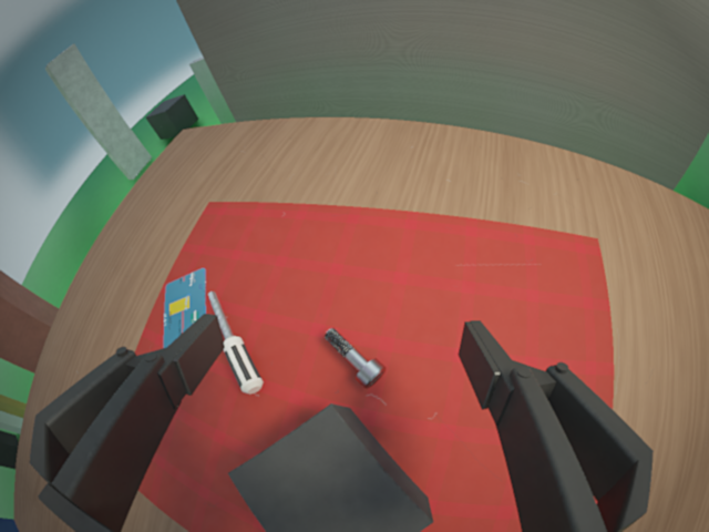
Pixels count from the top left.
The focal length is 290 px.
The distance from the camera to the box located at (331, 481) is 4 inches.
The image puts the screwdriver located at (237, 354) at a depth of 7 inches.
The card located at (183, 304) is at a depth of 9 inches.
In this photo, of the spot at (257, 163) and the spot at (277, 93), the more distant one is the spot at (277, 93).
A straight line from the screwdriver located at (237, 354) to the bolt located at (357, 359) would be 3 inches long.
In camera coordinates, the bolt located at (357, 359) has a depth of 7 inches.
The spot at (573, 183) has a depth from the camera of 9 inches.
